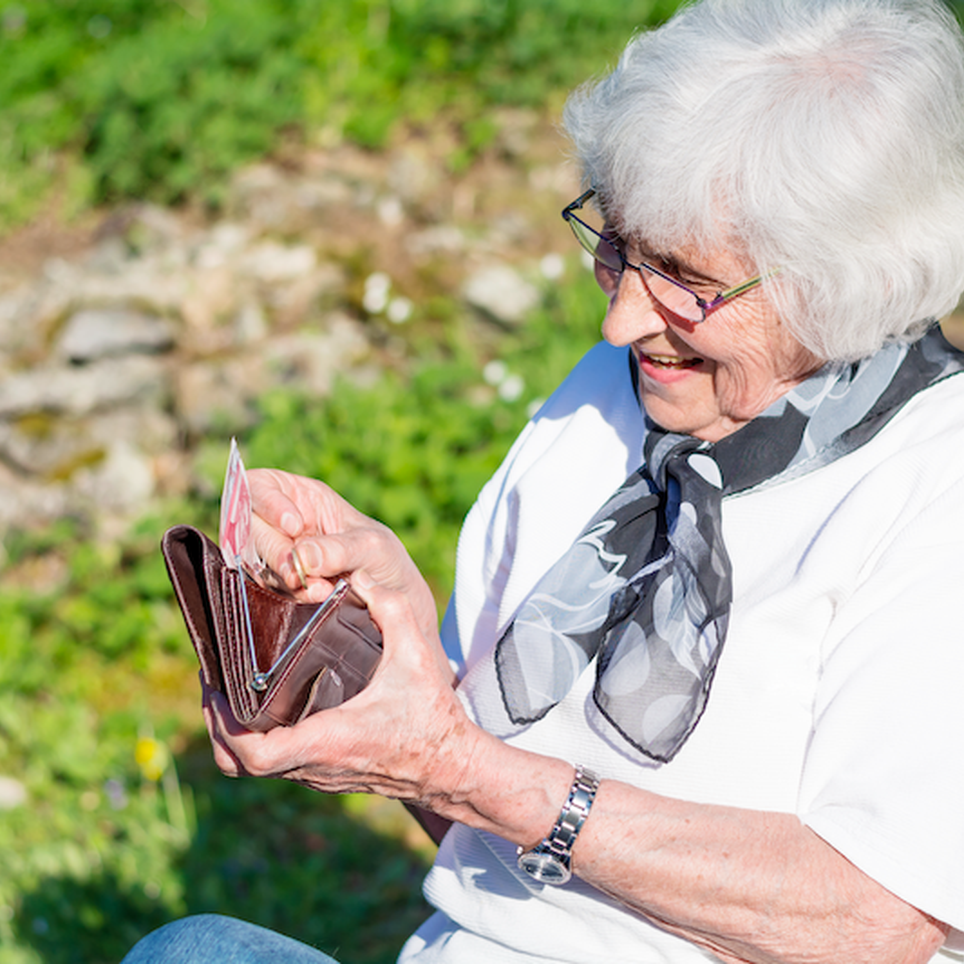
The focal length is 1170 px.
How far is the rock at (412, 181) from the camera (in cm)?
564.1
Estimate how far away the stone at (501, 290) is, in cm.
482.4
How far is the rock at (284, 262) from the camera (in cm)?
513.7
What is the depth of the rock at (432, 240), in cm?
525.4
